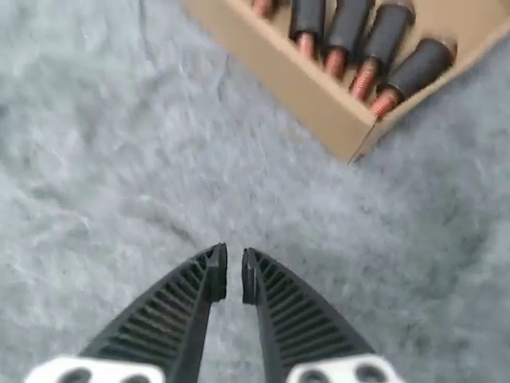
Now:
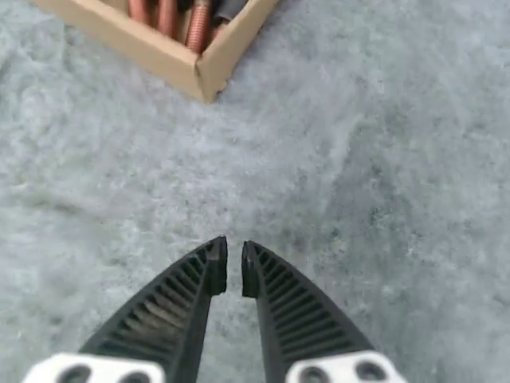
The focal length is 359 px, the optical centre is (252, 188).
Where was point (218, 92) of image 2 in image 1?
[361, 155]
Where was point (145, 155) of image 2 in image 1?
[271, 200]
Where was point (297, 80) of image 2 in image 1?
[447, 166]
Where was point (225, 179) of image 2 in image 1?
[349, 249]
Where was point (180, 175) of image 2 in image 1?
[303, 231]
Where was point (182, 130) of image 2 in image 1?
[314, 185]
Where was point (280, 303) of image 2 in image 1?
on the gripper
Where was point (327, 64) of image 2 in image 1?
[482, 158]
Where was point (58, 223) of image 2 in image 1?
[169, 245]
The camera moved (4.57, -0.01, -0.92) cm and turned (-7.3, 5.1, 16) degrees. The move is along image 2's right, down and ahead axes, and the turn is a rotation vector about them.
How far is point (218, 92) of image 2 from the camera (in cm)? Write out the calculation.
In image 1: (361, 155)
Lens distortion: small
With the camera's turn undone = (361, 155) rotated by (7.3, -5.1, -16) degrees = (310, 85)
Shift in x = 310 − 218 = 92 px
Pixels from centre = 310 − 252 = 58 px
Depth = (focal length × move right − pixels from centre × move ahead) / shift = (359 × 4.57 − 58 × (-0.92)) / 92 = (1640.63 − (-53.36)) / 92 = 1693.99 / 92 = 18.4 cm
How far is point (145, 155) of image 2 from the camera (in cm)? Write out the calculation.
In image 1: (271, 200)
Lens distortion: small
With the camera's turn undone = (271, 200) rotated by (7.3, -5.1, -16) degrees = (236, 153)
Shift in x = 236 − 145 = 91 px
Pixels from centre = 236 − 252 = -16 px
Depth = (focal length × move right − pixels from centre × move ahead) / shift = (359 × 4.57 − (-16) × (-0.92)) / 91 = (1640.63 − 14.72) / 91 = 1625.91 / 91 = 17.9 cm
